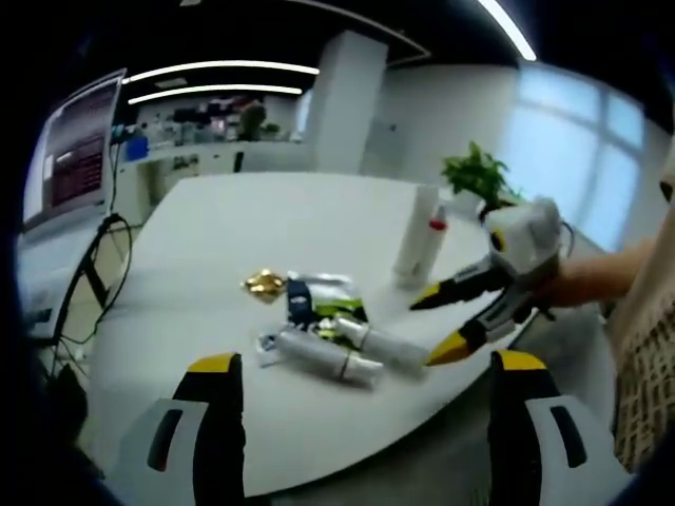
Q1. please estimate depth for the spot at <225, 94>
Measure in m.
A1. ~3.262 meters

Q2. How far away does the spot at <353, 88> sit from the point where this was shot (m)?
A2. ~2.210 meters

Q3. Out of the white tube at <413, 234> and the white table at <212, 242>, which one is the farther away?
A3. the white table

